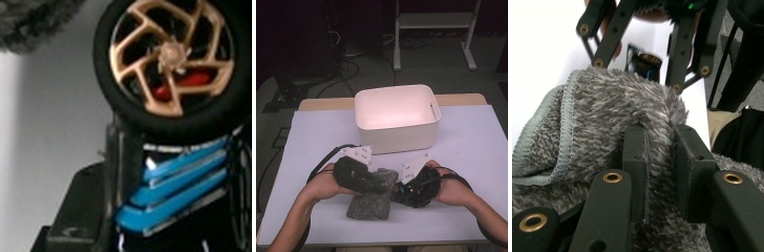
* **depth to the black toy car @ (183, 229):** 69 millimeters
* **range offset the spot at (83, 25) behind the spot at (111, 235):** 128 millimeters
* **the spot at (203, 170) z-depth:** 69 millimeters
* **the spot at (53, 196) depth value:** 167 millimeters
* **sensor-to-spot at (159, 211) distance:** 69 millimeters
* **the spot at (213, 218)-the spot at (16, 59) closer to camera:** the spot at (213, 218)
